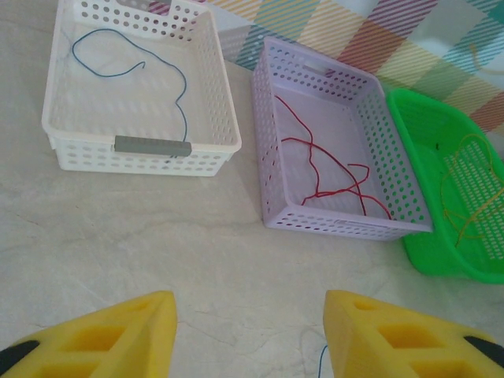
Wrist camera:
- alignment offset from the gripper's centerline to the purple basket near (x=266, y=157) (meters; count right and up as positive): (0.027, -0.081)
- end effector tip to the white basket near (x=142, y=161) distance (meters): 0.304
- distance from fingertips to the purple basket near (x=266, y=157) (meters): 0.363
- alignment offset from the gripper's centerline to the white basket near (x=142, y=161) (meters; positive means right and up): (-0.124, -0.056)
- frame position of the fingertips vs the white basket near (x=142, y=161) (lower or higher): lower
